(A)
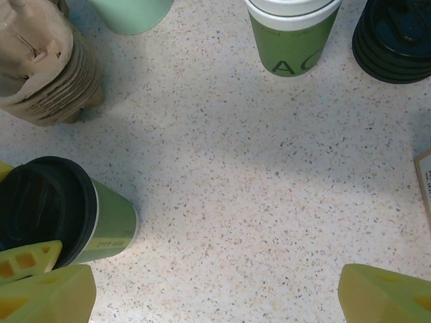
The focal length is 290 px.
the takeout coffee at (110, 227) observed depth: 9 inches
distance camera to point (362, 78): 12 inches
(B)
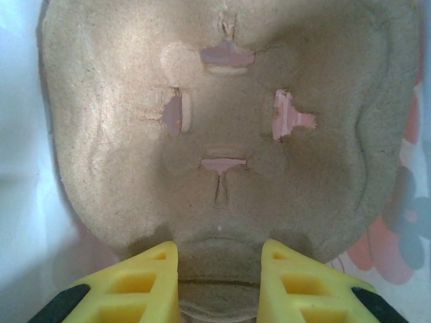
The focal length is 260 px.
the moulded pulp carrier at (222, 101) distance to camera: 4 inches
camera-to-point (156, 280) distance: 3 inches
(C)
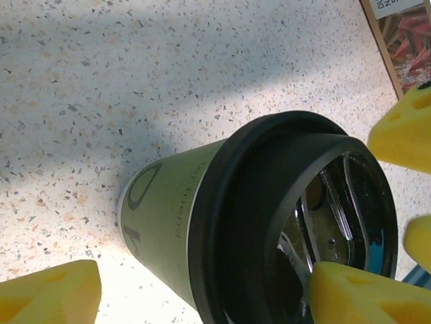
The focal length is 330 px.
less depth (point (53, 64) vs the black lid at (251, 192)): the black lid at (251, 192)
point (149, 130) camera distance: 8 inches
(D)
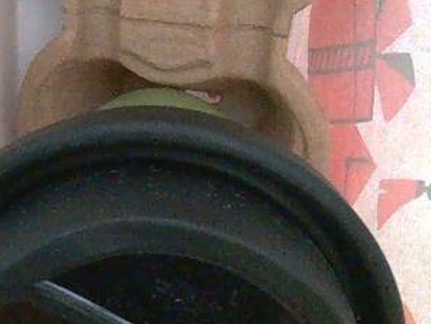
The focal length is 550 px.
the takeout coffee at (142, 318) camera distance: 3 inches
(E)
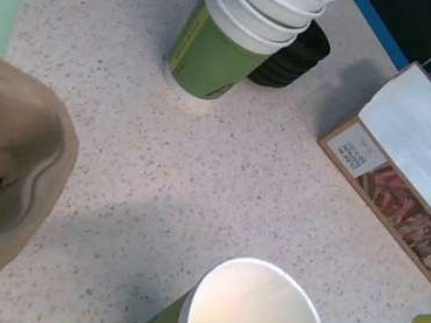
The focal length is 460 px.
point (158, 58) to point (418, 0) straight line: 20 inches
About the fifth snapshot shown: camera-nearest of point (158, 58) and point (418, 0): point (158, 58)
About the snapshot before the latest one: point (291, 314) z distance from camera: 3 inches
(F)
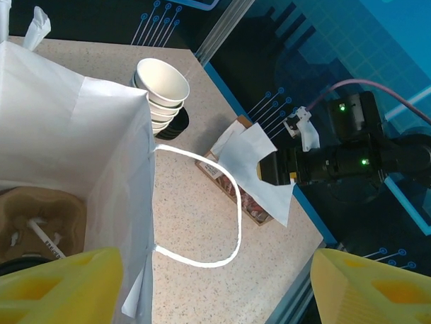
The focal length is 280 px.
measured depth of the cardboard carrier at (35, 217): 15 inches
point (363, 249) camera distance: 30 inches
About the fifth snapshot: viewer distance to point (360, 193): 20 inches
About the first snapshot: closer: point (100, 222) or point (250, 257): point (100, 222)
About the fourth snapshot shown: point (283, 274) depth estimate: 3 inches
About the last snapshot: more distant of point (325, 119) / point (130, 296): point (325, 119)
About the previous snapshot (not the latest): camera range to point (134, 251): 13 inches
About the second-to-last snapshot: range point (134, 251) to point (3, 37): 7 inches
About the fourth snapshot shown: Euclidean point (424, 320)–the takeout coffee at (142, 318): 3 inches
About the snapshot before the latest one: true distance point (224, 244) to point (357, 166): 8 inches
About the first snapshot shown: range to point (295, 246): 11 inches
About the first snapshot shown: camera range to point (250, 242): 11 inches
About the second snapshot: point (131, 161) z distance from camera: 4 inches
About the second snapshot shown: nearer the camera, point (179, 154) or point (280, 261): point (280, 261)
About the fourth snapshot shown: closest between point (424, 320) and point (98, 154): point (98, 154)
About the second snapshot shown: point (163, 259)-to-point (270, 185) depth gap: 1 inch
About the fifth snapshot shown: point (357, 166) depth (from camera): 20 inches
